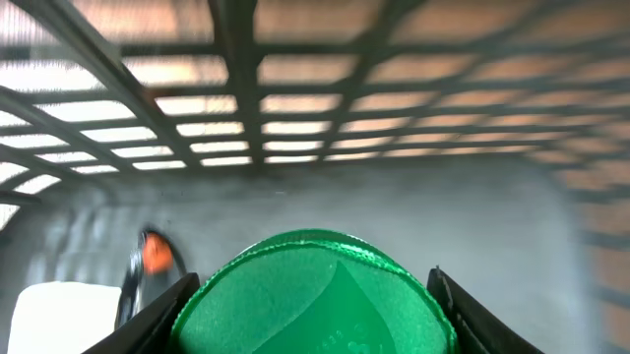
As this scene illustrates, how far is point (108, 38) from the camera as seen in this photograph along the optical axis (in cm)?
7.5

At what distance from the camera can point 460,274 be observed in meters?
0.21

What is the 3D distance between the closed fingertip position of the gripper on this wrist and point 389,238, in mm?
126

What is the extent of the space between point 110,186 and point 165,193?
0.03 metres

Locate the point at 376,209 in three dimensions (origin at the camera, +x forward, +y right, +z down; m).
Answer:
(0.212, 0.041, 0.021)

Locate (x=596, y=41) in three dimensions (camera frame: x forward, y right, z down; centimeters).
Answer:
(9.0, 8.0, -3.9)

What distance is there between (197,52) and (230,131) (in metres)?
0.06

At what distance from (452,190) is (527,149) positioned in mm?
51

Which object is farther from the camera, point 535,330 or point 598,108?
point 535,330

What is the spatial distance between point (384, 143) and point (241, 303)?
0.387 ft

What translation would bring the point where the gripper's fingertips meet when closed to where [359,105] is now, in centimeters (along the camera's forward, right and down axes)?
(2.6, 1.8, -6.1)

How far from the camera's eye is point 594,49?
94mm

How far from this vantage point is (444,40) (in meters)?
0.09

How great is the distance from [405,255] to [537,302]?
0.10m

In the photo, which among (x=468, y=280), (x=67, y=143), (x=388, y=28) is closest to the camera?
(x=388, y=28)

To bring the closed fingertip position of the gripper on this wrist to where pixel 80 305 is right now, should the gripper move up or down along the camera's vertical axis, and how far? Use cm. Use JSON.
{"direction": "down", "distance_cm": 3.9}

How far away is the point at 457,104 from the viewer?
127 millimetres

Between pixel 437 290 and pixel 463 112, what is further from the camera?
pixel 463 112

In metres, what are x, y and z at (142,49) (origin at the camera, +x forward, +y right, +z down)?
(0.080, -0.044, -0.032)

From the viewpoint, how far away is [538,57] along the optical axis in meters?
0.10

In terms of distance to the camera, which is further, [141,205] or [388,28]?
[141,205]

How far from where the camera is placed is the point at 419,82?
107 millimetres

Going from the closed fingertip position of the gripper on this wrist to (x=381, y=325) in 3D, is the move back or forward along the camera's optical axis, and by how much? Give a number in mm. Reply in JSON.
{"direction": "back", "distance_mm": 25}

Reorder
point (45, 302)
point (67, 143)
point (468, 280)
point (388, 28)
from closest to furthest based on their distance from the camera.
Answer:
1. point (388, 28)
2. point (67, 143)
3. point (45, 302)
4. point (468, 280)

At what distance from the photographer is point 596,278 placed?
0.21 m

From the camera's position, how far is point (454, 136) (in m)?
0.17

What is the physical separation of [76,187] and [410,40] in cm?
20.0
